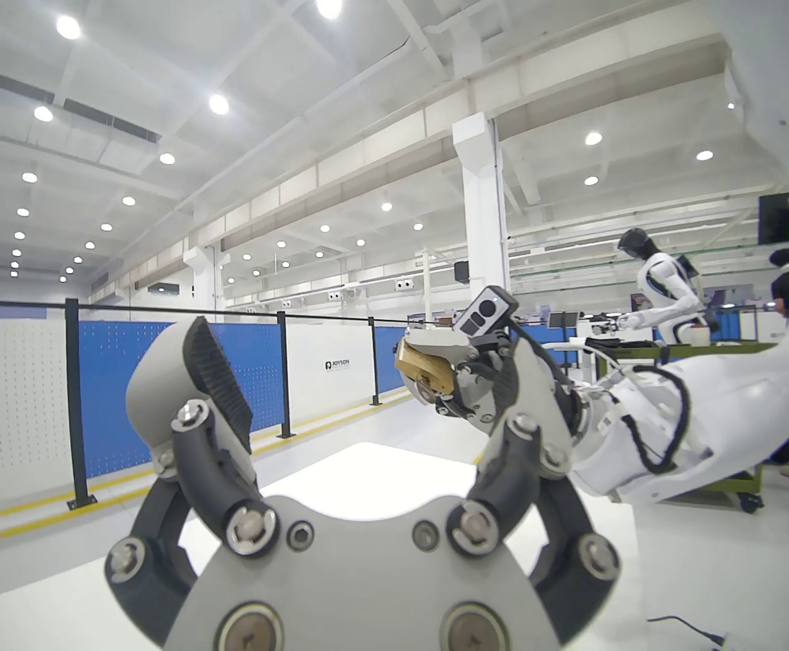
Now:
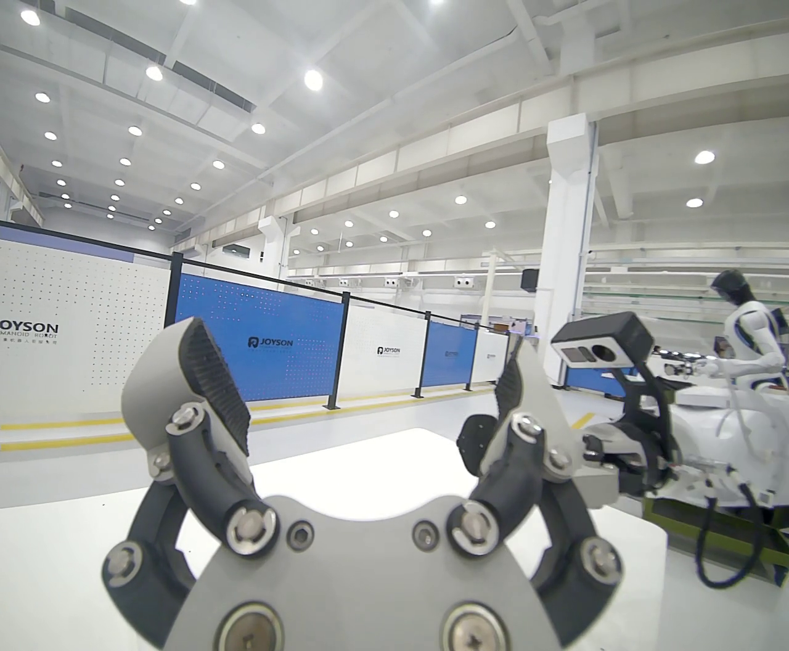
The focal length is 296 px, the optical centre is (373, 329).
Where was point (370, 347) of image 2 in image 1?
[319, 363]
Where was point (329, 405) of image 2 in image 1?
[283, 434]
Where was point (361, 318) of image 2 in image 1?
[308, 335]
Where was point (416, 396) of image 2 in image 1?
[375, 403]
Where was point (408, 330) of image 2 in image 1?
[355, 339]
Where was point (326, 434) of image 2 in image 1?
[286, 463]
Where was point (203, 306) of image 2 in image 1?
[117, 353]
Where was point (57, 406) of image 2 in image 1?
out of view
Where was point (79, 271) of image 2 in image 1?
out of view
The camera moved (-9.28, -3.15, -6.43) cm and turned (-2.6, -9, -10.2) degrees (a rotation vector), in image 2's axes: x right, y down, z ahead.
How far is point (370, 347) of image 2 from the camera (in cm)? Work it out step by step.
Match in image 1: (319, 363)
Lens distortion: small
Without the rotation = (319, 363) rotated by (2.6, 9, 10.2) degrees = (362, 343)
Parallax in x = 362 - 370 = -8 px, too small to triangulate
Depth by eye: about 324.8 cm
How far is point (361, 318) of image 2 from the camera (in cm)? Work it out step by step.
Match in image 1: (308, 335)
Lens distortion: small
Without the rotation = (308, 335) rotated by (2.6, 9, 10.2) degrees = (356, 314)
Parallax in x = 356 - 361 = -5 px, too small to triangulate
Depth by eye: about 310.3 cm
